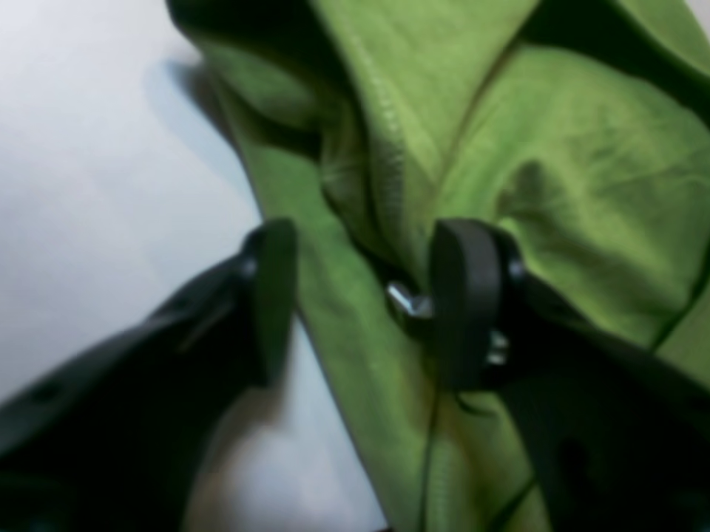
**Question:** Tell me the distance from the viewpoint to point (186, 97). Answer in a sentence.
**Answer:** The distance from the camera to point (186, 97) comes out to 117 mm.

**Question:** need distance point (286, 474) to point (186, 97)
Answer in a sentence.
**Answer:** The Euclidean distance from point (286, 474) to point (186, 97) measures 114 mm.

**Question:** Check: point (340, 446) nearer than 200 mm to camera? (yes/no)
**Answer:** Yes.

